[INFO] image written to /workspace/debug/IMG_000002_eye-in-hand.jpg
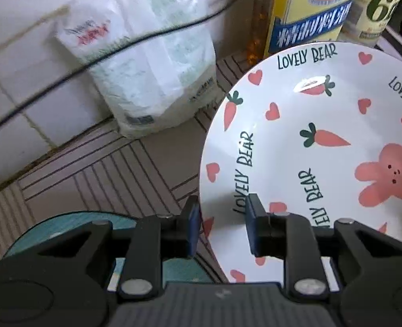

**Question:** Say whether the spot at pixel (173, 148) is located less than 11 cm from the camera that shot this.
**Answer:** no

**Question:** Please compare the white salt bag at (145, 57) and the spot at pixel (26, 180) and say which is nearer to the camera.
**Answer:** the white salt bag at (145, 57)

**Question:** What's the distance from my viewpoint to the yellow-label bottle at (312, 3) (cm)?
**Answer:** 18.5 cm

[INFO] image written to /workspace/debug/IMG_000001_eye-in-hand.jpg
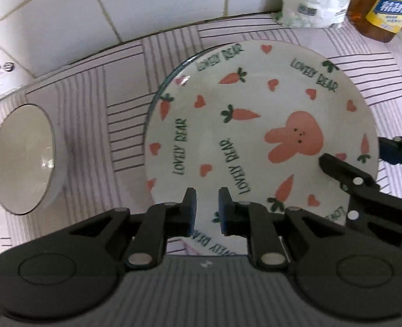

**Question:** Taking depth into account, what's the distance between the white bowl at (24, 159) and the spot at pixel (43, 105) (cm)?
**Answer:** 7.9 cm

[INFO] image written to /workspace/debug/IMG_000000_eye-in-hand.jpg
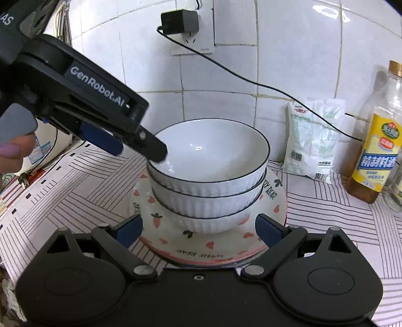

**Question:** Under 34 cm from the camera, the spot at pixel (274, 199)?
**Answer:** yes

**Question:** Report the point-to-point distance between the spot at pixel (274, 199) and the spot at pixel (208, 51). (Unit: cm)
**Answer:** 27.0 cm

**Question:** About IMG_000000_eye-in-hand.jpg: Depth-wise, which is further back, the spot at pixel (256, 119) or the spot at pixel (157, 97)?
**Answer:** the spot at pixel (157, 97)

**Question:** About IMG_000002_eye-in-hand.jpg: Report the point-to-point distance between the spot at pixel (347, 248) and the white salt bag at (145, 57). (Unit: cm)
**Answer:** 16.4 cm

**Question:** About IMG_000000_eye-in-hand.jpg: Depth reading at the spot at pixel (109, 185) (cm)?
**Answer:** 33.7 cm

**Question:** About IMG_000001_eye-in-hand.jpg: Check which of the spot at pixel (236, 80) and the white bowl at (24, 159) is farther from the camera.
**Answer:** the white bowl at (24, 159)

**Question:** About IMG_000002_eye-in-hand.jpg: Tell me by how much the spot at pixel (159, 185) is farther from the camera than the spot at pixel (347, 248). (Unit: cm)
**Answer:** 17.6 cm

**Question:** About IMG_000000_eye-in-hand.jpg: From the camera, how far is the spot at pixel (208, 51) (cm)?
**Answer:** 28.4 cm

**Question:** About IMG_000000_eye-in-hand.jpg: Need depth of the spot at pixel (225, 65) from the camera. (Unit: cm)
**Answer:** 29.3 cm

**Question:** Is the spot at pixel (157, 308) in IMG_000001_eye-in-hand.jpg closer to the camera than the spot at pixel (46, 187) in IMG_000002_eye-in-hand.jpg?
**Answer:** yes

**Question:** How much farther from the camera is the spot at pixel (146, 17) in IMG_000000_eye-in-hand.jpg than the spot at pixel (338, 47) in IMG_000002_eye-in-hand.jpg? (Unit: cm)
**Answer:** 8.9 cm

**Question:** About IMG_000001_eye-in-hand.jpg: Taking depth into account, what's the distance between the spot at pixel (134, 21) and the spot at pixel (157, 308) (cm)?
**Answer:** 28.9 cm

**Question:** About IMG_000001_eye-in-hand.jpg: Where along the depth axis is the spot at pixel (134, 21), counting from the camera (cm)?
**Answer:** 23.4 cm

